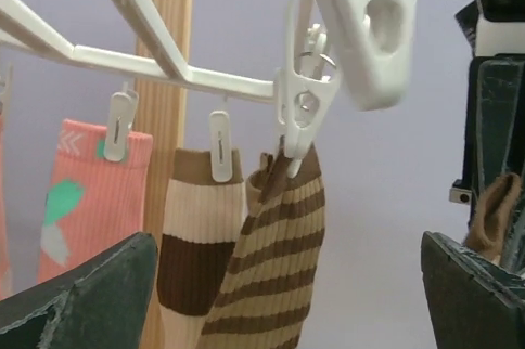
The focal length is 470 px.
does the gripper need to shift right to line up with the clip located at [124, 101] no
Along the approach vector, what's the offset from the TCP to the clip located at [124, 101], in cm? 17.9 centimetres
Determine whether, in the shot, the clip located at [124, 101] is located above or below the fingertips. above
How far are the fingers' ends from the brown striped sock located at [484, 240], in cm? 9.3 centimetres
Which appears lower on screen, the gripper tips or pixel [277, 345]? pixel [277, 345]
